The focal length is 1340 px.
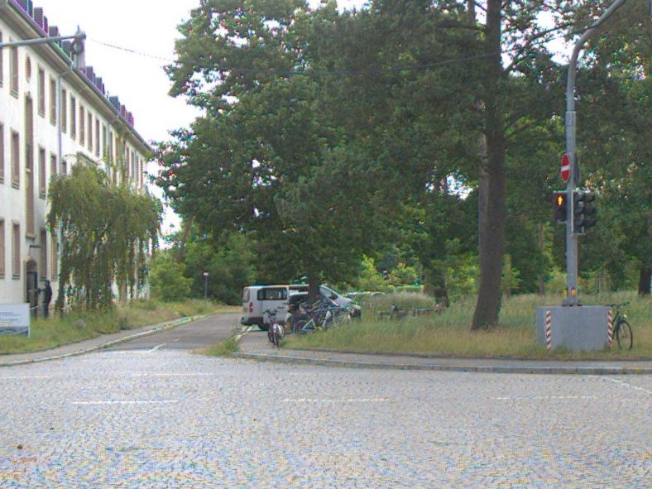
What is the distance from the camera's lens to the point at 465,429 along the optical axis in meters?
15.0

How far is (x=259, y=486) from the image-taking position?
419 inches

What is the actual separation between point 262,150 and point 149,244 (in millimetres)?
13668

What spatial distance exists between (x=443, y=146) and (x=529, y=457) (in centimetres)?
2036

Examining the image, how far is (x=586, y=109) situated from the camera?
3160 cm

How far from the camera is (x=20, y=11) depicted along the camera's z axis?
2036 inches

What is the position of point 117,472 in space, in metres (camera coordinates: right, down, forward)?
(-1.85, 1.93, 11.83)

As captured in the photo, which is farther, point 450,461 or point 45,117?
point 45,117

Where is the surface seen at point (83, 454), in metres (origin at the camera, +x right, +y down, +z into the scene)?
(-2.38, 1.97, 13.14)

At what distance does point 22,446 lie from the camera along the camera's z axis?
13.9 m

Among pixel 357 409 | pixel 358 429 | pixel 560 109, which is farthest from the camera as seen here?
pixel 560 109

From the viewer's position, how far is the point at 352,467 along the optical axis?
11.7 meters

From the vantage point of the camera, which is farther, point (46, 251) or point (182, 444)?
point (46, 251)

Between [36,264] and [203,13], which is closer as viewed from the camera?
[203,13]

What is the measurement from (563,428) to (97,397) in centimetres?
798

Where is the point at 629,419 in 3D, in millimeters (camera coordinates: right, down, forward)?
(3652, 2009, 15994)

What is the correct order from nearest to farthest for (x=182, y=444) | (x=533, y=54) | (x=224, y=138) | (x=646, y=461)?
1. (x=646, y=461)
2. (x=182, y=444)
3. (x=533, y=54)
4. (x=224, y=138)

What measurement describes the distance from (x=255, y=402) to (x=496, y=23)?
806 inches

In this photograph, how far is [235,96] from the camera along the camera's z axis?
5264 centimetres

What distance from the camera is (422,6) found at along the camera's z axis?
33543mm

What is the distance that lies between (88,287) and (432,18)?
31.9m

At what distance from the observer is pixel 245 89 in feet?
167

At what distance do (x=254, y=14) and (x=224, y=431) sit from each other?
35.7 meters
